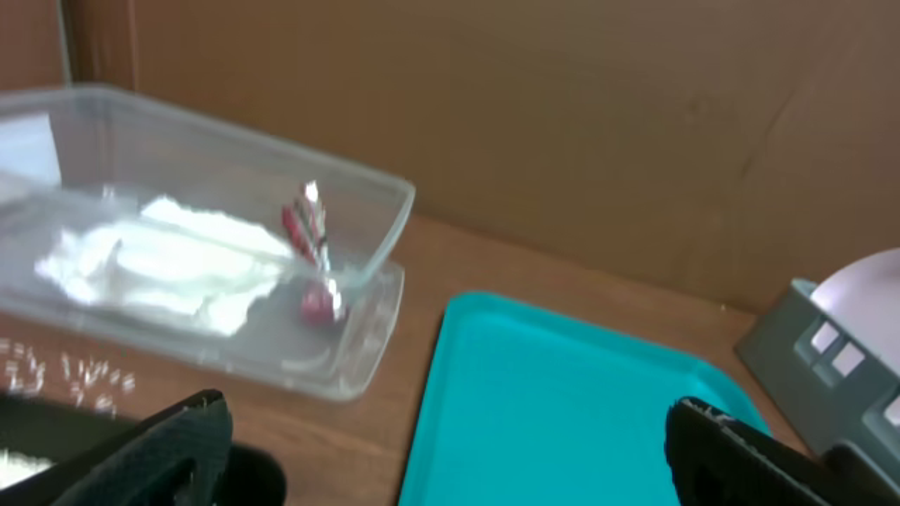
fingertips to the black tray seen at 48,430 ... 20 centimetres left / 10 centimetres down / 9 centimetres forward
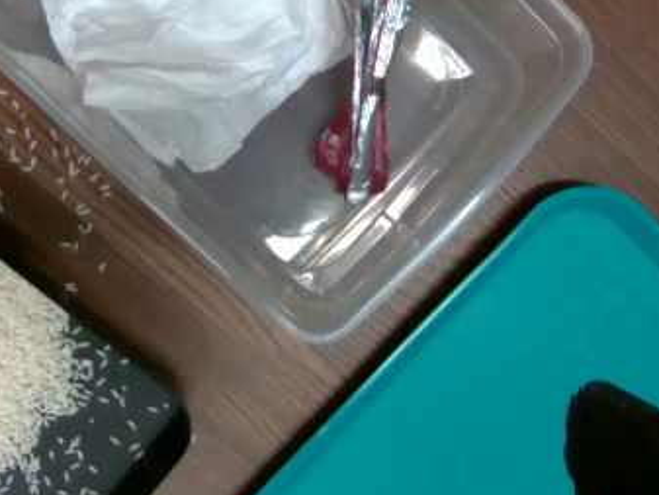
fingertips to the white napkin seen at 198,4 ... 4 centimetres left / 1 centimetre up / 26 centimetres forward
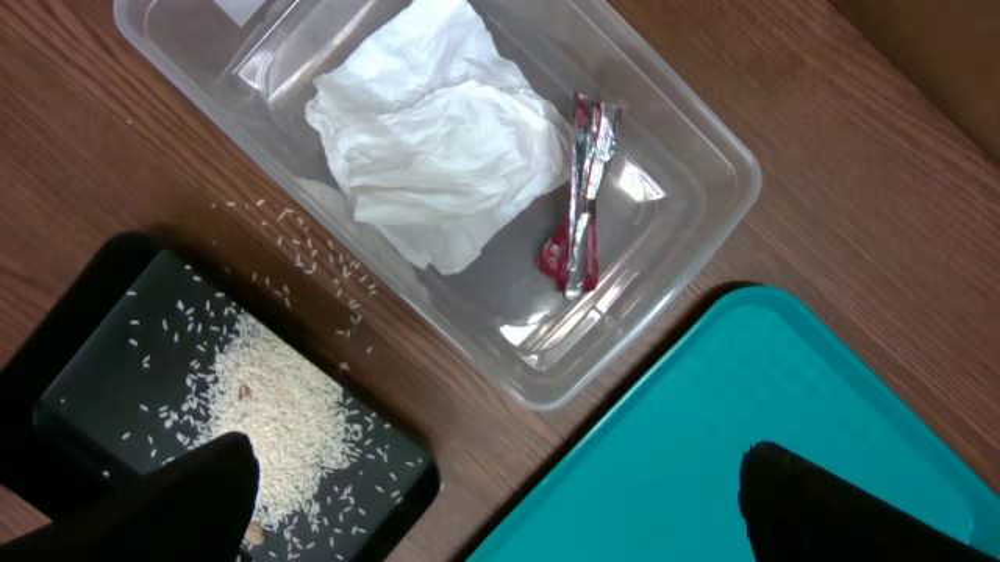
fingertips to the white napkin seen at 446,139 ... 4 centimetres left / 1 centimetre up / 26 centimetres forward
